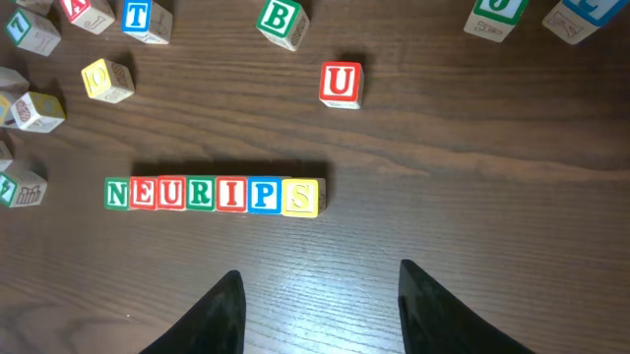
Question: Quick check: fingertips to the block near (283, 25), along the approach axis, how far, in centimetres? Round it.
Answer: roughly 21 cm

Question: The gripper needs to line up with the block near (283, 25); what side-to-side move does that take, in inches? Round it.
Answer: left by 1 in

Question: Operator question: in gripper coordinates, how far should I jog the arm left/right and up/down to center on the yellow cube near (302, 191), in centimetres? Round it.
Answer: left by 1 cm / down by 5 cm

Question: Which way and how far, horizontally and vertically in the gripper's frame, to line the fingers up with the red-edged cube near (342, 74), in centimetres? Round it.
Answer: right by 2 cm / up by 4 cm

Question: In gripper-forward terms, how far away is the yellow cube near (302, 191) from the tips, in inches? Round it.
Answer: roughly 6 in

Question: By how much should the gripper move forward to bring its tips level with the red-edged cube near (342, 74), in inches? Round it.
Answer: roughly 7 in

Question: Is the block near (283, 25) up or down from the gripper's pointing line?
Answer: up

